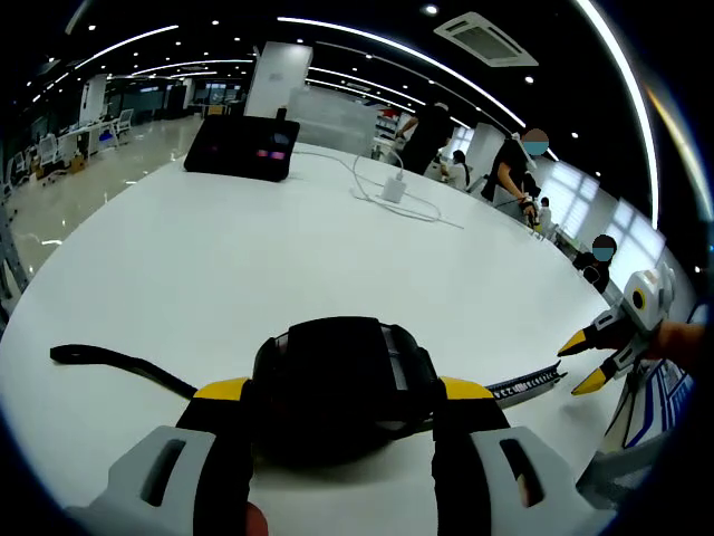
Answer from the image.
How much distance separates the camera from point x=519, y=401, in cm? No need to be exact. 16 cm.
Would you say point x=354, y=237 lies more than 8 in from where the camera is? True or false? True.
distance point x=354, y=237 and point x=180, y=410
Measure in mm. 292 mm.
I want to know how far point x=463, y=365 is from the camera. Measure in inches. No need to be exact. 8 in.
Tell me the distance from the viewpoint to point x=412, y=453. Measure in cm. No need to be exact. 12 cm.
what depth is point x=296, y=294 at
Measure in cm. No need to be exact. 21 cm.
